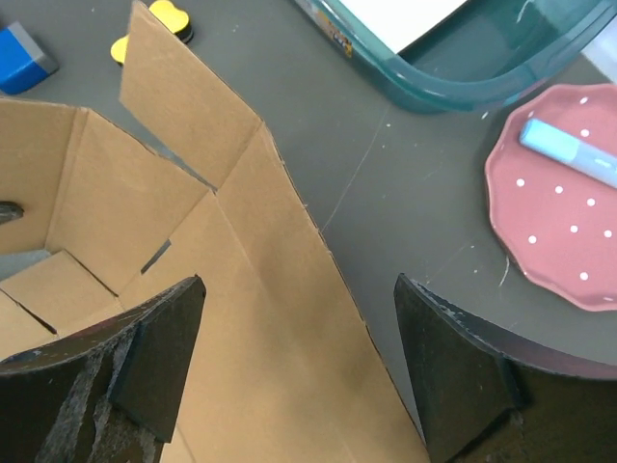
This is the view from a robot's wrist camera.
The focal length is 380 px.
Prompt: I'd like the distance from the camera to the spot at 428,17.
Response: ~32.5 centimeters

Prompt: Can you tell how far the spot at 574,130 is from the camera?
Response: ~33.1 centimeters

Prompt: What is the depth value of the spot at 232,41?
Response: ~34.8 centimeters

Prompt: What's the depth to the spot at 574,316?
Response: ~31.8 centimeters

